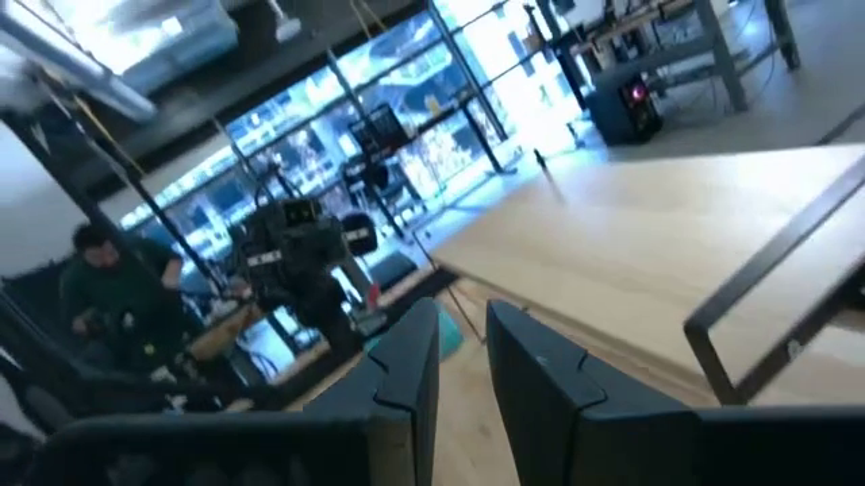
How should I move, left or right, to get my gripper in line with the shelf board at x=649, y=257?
Right
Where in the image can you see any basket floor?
No basket floor in this image
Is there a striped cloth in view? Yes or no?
No
